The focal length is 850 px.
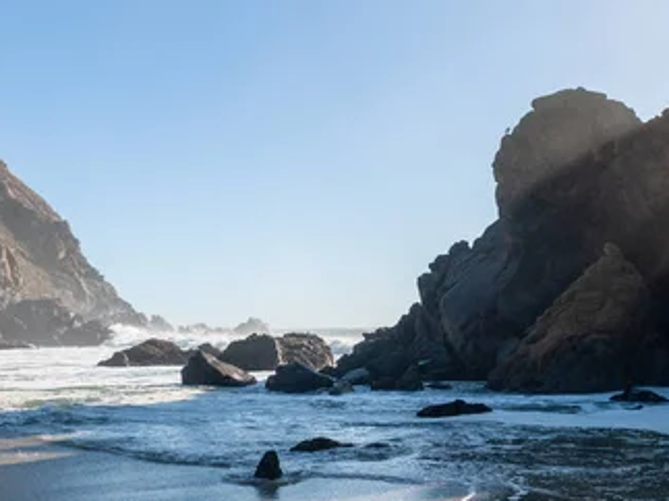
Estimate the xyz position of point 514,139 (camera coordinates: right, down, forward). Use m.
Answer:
(11.68, -7.19, 53.81)

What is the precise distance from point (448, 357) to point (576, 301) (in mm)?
14189

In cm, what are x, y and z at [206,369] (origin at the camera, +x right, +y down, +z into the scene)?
(-686, 646, 4750)

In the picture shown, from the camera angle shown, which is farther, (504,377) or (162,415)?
(504,377)

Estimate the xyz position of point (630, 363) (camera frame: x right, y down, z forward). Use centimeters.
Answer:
(1383, 531, 3834)

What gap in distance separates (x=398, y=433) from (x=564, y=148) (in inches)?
1293

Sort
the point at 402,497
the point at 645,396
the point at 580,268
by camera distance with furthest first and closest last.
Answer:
the point at 580,268
the point at 645,396
the point at 402,497

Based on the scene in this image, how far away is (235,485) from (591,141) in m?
41.3

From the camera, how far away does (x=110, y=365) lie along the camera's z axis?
6522cm

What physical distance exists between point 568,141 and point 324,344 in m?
30.9

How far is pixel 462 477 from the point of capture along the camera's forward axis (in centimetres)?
1498

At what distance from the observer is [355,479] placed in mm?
15051

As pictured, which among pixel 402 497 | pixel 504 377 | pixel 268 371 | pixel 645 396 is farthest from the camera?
pixel 268 371

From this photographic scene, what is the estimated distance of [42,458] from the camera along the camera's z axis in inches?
737

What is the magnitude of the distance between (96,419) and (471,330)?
86.8ft

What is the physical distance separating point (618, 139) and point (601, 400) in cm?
2181

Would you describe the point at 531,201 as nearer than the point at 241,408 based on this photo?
No

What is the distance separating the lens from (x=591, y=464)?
15.9 metres

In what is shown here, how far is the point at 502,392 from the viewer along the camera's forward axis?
39437mm

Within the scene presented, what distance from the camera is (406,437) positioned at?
22.0 metres

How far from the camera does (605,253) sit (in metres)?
40.9

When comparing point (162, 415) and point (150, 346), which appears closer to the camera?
point (162, 415)

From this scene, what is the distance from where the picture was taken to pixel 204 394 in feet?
133
